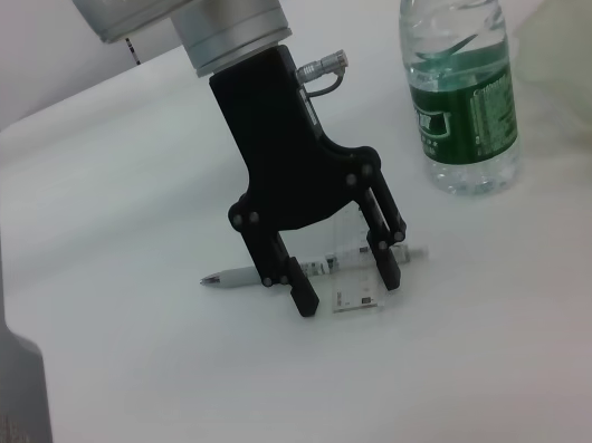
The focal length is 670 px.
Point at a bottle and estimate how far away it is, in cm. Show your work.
Location: (459, 75)
Endpoints: (406, 71), (509, 60)
Size in the image = sqrt((509 - 406)**2 + (71 - 60)**2) = 104 px
Actual size ~ 5.8 cm
Distance = focal length * actual size / size in the image = 670 * 5.8 / 104 = 37.4 cm
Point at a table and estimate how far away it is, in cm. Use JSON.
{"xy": [174, 385], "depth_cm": 39.4}
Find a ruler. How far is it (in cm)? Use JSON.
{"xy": [359, 297], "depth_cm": 40.2}
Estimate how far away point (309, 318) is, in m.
0.401
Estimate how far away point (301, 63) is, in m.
0.691
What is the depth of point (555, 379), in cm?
31.9
